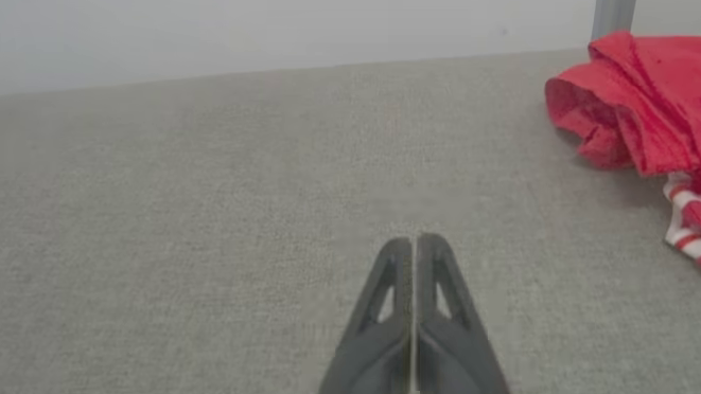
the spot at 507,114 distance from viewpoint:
31 centimetres.
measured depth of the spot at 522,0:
55 centimetres.
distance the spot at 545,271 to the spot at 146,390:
16 centimetres.
